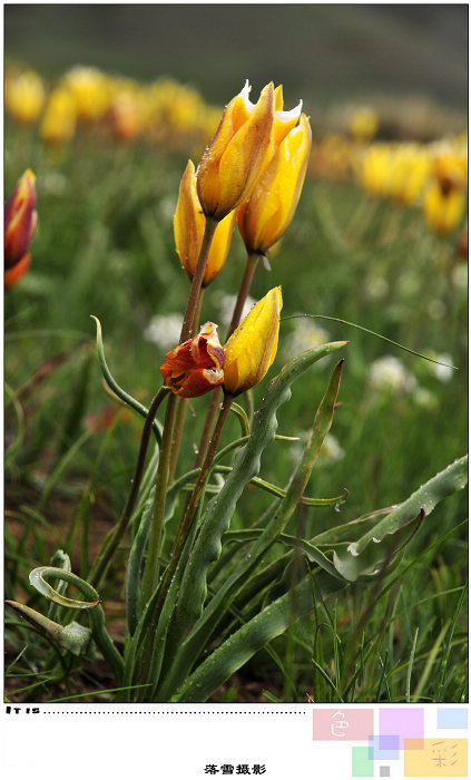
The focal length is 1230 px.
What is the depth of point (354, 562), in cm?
43.4
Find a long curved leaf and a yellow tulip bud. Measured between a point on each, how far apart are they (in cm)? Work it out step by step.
Long curved leaf: pixel (245, 644), depth ~ 43.1 cm
Yellow tulip bud: pixel (276, 192), depth ~ 41.2 cm
Offset across the image ~ 15.6 cm
Depth offset = 43.1 - 41.2 = 1.9 cm
Distance = sqrt(offset across the image**2 + depth offset**2) = sqrt(15.6**2 + 1.9**2) = 15.7 cm
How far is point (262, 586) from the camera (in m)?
0.45
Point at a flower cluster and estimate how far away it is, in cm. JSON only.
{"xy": [261, 216], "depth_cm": 41.7}
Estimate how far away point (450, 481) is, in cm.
43.0
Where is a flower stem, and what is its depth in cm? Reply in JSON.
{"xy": [184, 534], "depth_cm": 42.3}
